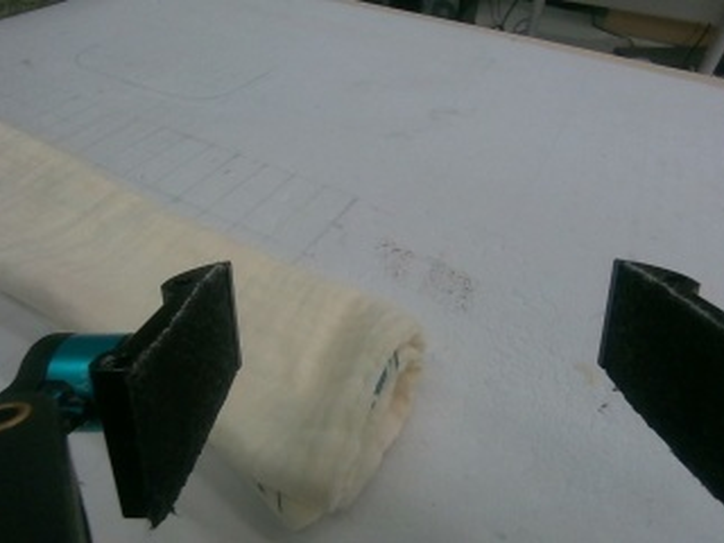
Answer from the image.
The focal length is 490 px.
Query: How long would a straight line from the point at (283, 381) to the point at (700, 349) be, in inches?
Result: Around 4 in, point to point.
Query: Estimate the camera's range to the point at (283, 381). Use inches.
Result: I'd estimate 6 in.
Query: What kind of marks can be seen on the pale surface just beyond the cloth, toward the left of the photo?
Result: There are faint drawn lines forming a ladder-like row of boxes.
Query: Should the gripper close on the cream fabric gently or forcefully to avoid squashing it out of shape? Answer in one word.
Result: Gently
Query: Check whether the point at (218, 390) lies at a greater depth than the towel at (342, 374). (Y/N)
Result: N
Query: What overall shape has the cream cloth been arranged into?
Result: It has been rolled or folded into a long, slightly flattened bundle.
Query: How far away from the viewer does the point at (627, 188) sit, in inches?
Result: The point at (627, 188) sits about 10 in away.
